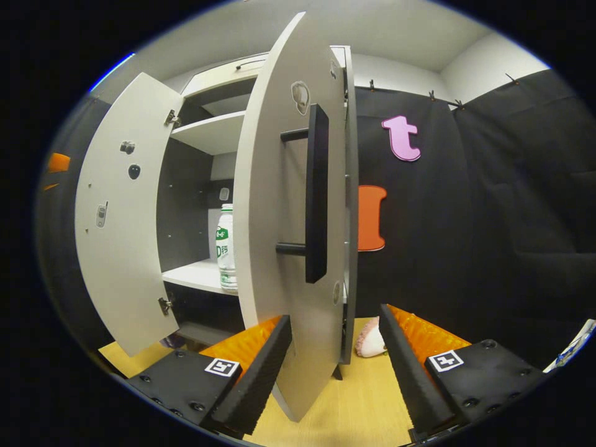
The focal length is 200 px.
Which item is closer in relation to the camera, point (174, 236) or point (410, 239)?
point (174, 236)

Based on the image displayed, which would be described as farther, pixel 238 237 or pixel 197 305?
pixel 197 305

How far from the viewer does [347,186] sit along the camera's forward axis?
0.357m

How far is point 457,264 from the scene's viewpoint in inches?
28.49

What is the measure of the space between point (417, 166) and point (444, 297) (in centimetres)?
76.5

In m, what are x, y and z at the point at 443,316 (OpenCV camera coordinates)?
(0.738, 0.558, 0.716)

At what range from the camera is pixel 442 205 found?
0.762 metres

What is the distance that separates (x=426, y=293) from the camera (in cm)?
75.4

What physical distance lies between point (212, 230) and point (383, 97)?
1185 millimetres

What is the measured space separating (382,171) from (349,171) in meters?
0.579

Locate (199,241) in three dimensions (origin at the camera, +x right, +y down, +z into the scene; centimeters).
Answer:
(-36.4, 7.0, 66.2)

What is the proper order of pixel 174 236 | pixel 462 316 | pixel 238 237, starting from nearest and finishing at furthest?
pixel 238 237 → pixel 174 236 → pixel 462 316

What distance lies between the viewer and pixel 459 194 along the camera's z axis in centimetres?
74.1

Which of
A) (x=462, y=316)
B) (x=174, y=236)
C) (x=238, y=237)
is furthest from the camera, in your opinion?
(x=462, y=316)

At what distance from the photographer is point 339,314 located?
338 mm

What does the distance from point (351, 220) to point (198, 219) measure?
55.7cm

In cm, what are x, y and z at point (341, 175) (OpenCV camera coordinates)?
(7.4, -9.6, 33.3)

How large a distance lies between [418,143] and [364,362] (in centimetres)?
112.4

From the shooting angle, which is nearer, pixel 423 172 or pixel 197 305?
pixel 197 305

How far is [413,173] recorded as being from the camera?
2.622ft

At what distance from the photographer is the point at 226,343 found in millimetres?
91

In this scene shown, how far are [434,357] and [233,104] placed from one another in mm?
796

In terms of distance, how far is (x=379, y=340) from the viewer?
1.568ft
